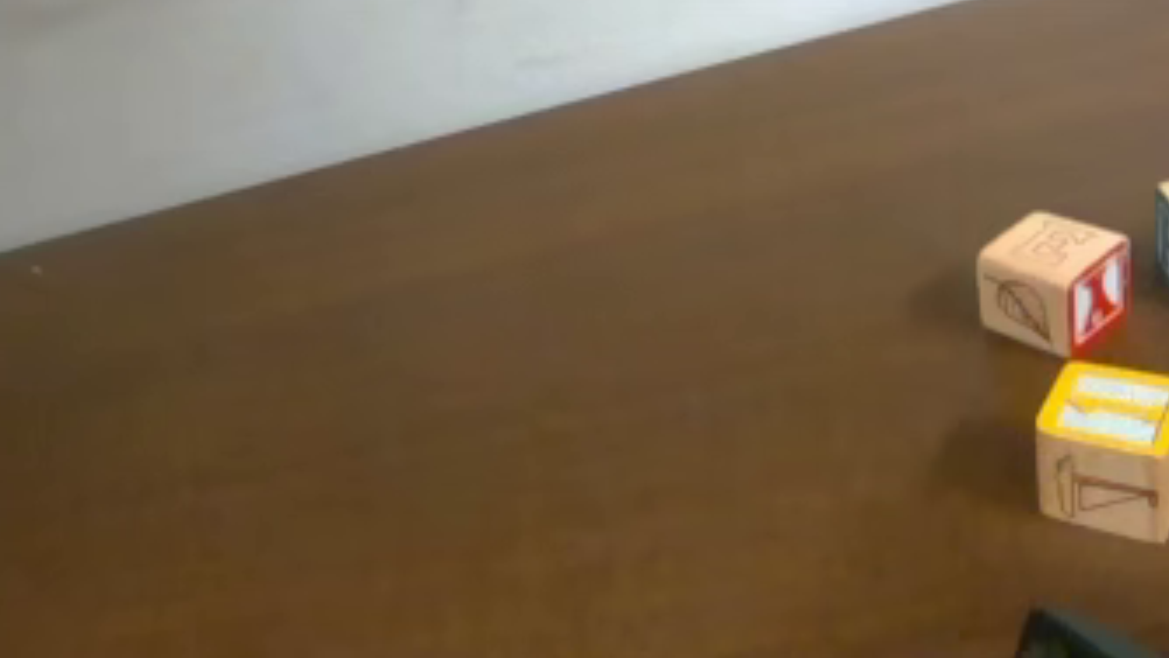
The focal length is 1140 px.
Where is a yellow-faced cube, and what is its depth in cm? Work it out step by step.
Pixel: (1121, 411)
Edges: (1101, 529), (1127, 373)
Size in the image = √((1127 − 1101)² + (529 − 373)²) = 158 px
True size ≈ 4.0 cm
Depth = focal length × true size / size in the image = 1140 × 4.0 / 158 = 28.9 cm
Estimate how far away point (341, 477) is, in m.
0.405
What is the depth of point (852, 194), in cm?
46.1
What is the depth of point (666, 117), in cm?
57.1
